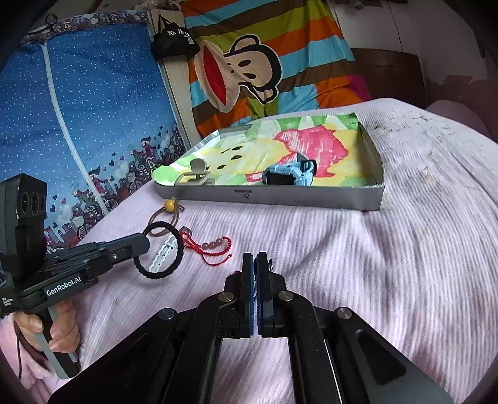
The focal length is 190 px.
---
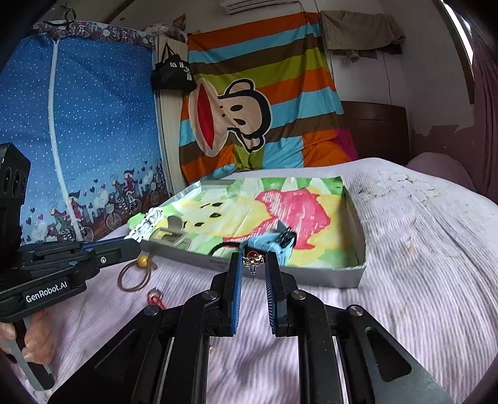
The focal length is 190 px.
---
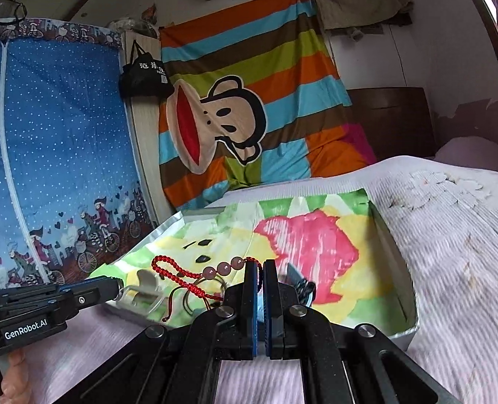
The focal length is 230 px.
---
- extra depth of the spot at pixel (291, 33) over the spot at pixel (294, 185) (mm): 796
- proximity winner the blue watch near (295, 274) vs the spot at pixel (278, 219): blue watch near (295, 274)
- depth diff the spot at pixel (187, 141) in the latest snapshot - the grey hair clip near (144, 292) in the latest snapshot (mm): 1138
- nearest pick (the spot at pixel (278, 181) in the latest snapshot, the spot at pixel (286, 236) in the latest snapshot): spot at pixel (286, 236) in the latest snapshot
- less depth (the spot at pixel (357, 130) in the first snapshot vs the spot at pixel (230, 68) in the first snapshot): spot at pixel (357, 130) in the first snapshot
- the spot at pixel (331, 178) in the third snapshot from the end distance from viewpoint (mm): 245
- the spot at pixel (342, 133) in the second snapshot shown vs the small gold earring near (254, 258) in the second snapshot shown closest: small gold earring near (254, 258) in the second snapshot shown
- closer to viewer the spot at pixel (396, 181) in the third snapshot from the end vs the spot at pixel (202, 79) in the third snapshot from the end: spot at pixel (396, 181) in the third snapshot from the end
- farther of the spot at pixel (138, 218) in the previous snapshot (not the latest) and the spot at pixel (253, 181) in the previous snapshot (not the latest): spot at pixel (253, 181) in the previous snapshot (not the latest)
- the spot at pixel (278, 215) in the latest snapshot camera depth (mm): 354
